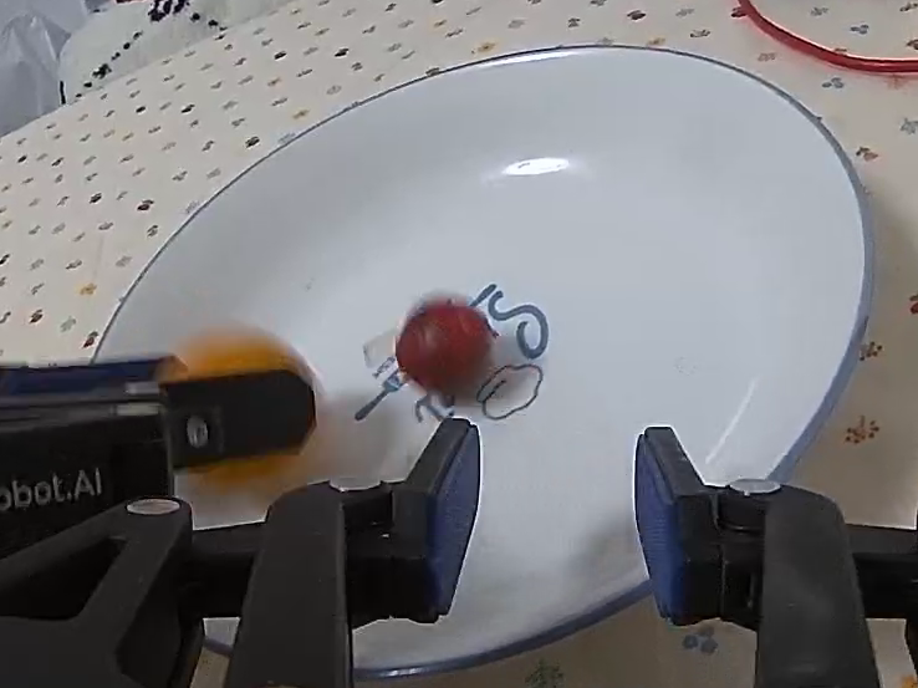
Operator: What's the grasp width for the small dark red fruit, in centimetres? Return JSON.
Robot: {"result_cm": 2.3}
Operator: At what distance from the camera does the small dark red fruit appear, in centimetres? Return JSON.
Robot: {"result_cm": 23.1}
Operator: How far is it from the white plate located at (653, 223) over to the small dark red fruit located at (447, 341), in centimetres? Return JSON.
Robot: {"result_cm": 6.9}
